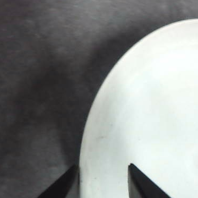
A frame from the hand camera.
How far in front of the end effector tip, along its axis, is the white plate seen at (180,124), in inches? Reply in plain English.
Counting only the direction the gripper points, the white plate seen at (180,124) is ahead of the jaw tips by 2.5 in.
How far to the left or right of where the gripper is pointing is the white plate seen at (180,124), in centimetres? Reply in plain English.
In the left-right direction, the white plate seen at (180,124) is displaced from the claw by 5.6 cm to the right.
